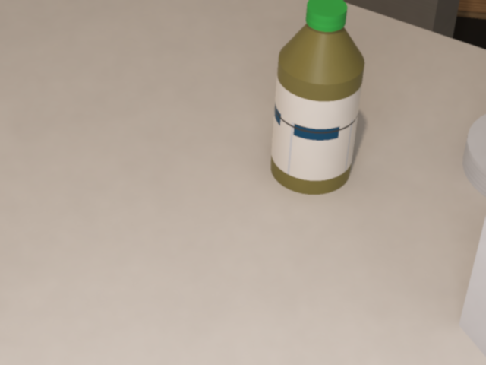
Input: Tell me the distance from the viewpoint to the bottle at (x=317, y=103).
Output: 834 mm.
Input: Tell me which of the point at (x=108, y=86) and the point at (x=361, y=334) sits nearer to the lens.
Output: The point at (x=361, y=334).
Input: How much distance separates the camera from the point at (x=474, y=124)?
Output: 935 mm.
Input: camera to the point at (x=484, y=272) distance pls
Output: 742 mm.
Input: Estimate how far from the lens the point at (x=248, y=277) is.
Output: 819 mm.
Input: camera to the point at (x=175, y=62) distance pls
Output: 1029 mm.
